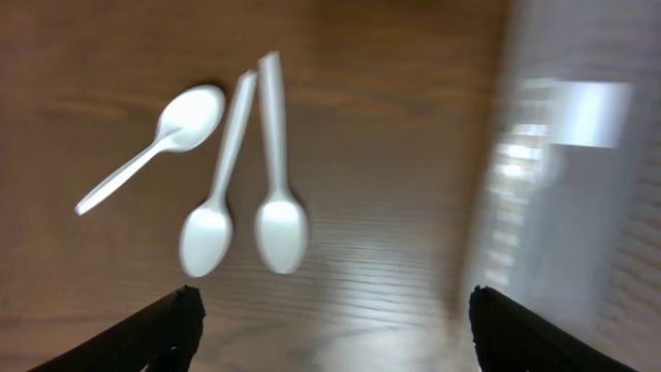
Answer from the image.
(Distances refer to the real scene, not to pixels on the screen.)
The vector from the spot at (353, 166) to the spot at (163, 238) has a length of 17.3 centimeters.
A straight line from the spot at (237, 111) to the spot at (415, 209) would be 15.8 centimeters long.
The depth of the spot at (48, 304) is 30.9 centimeters.
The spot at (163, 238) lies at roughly 28.6 centimeters from the camera.
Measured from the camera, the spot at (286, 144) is 26.0 centimeters away.
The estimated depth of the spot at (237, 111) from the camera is 25.7 centimeters.
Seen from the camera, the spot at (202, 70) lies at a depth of 25.2 centimeters.
